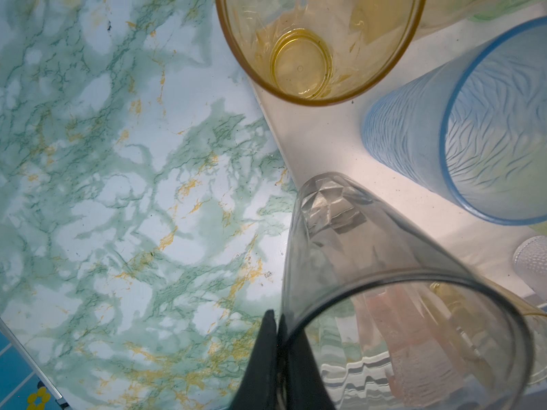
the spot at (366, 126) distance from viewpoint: 22 cm
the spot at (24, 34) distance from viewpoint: 22 cm
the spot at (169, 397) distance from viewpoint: 34 cm
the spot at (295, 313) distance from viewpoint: 8 cm
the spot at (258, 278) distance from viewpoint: 29 cm
